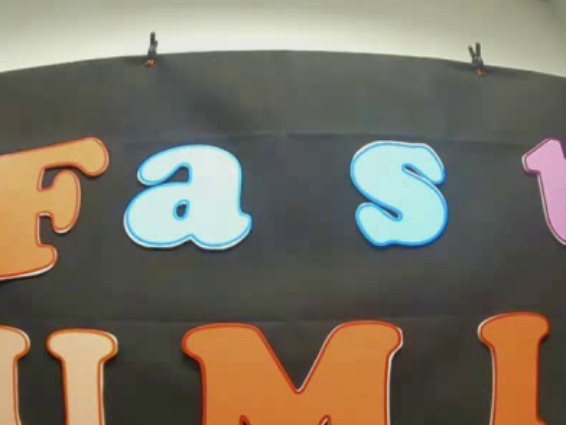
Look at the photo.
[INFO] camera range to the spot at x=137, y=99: 35.3 in.
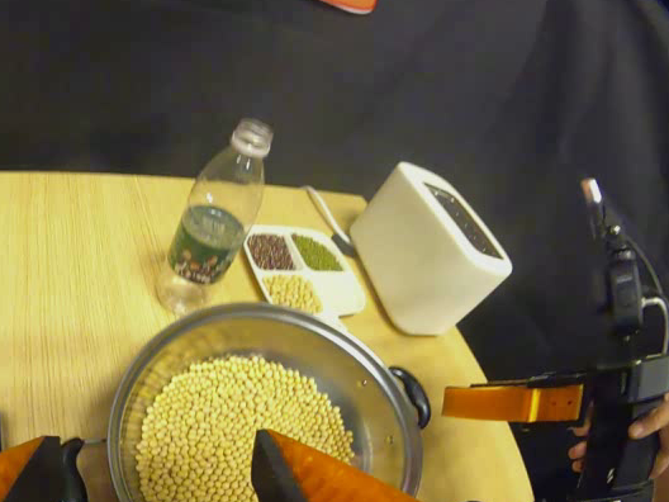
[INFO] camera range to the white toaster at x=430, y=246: 16.9 in.
